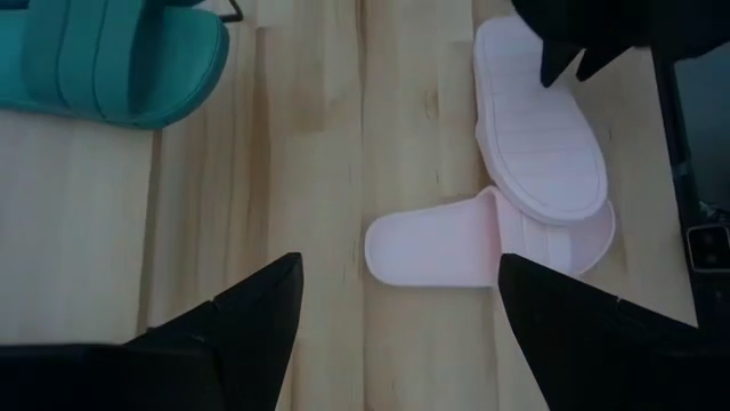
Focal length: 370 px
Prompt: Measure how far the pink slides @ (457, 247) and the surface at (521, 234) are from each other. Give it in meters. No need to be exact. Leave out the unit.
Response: 0.06

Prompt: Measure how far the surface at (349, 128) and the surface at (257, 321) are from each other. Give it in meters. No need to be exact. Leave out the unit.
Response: 0.39

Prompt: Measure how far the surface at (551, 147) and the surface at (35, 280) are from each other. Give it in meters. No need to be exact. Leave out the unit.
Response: 0.46

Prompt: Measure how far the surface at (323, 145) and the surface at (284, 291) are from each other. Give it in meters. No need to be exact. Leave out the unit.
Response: 0.37

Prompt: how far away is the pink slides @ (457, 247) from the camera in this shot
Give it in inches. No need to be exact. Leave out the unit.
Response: 15

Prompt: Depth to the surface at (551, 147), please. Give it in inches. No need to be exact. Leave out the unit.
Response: 13

